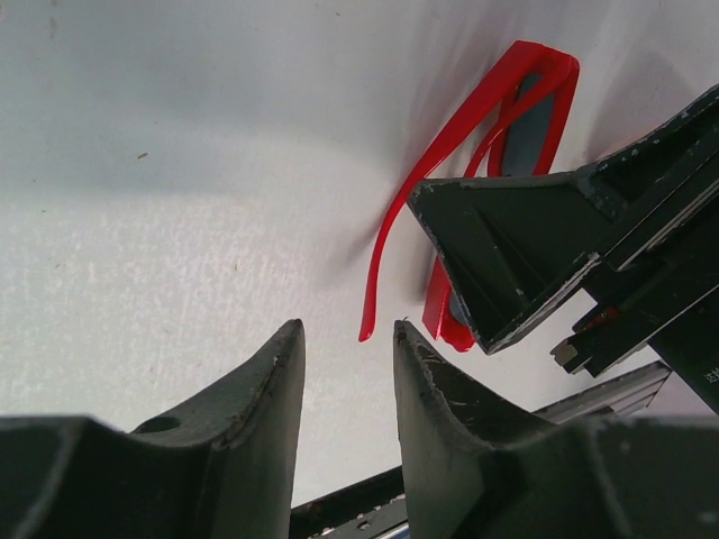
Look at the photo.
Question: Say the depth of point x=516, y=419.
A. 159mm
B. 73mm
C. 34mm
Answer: B. 73mm

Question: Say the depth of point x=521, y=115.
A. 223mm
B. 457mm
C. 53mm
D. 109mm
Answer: A. 223mm

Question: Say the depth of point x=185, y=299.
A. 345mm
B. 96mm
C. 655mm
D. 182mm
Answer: D. 182mm

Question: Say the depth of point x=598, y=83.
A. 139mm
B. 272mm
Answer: B. 272mm

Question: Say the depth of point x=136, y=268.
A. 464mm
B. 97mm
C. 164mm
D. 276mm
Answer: C. 164mm

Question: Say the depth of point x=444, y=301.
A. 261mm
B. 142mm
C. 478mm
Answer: A. 261mm

